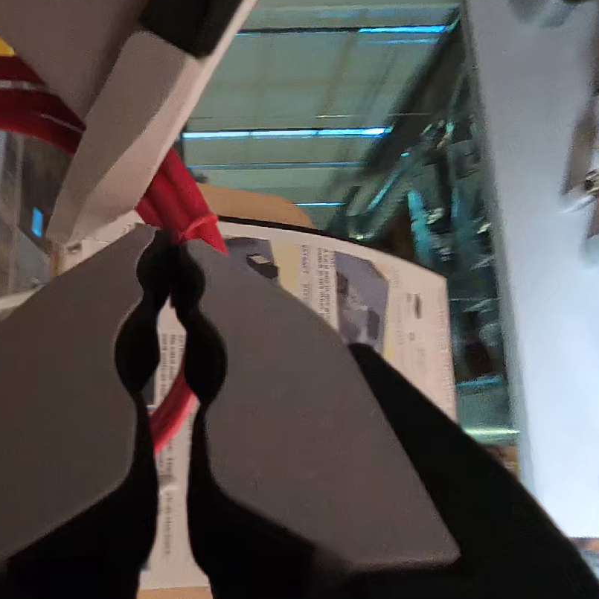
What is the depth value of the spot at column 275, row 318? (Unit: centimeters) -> 10.3 centimeters from the camera.
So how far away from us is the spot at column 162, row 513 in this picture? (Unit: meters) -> It's about 0.429 meters away.
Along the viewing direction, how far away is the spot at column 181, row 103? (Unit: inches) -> Somewhere near 4.6 inches.
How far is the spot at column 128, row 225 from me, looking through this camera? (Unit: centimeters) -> The spot at column 128, row 225 sits about 43.6 centimeters away.
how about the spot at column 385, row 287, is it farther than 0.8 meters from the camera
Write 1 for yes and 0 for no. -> 0
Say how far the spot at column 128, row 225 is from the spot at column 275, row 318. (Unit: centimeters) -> ~36.1 centimeters
